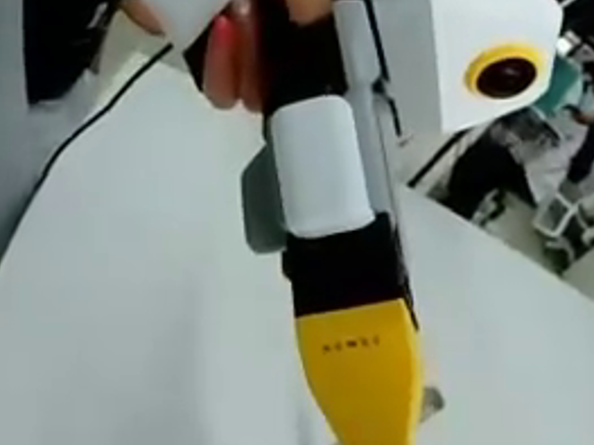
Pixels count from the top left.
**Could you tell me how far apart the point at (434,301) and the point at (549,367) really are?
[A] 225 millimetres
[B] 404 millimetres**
[A]

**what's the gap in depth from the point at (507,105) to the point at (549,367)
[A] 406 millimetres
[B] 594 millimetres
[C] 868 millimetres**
[A]

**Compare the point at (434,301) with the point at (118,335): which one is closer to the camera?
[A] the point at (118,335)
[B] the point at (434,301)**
[A]

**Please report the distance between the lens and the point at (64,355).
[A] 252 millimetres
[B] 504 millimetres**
[A]

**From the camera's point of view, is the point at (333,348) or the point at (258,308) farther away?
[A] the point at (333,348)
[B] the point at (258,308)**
[B]

